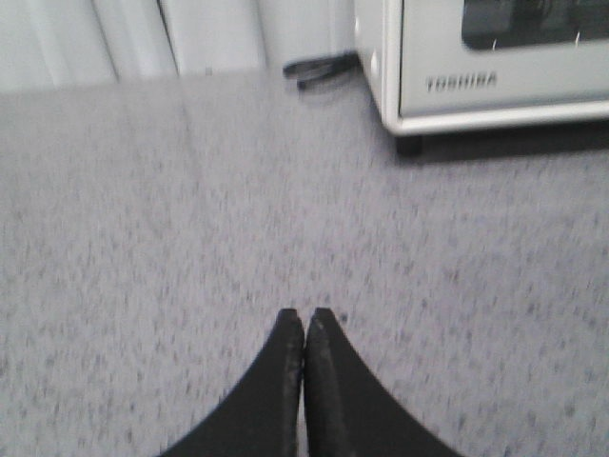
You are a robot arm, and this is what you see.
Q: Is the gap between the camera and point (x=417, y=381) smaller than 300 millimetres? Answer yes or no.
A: Yes
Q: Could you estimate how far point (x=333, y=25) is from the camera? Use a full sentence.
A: The estimated depth of point (x=333, y=25) from the camera is 534 millimetres.
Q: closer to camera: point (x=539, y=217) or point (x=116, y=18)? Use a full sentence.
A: Of the two, point (x=539, y=217) and point (x=116, y=18), the one nearest the camera is point (x=539, y=217).
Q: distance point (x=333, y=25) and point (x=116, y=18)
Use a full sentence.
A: As the crow flies, point (x=333, y=25) to point (x=116, y=18) is 251 millimetres.
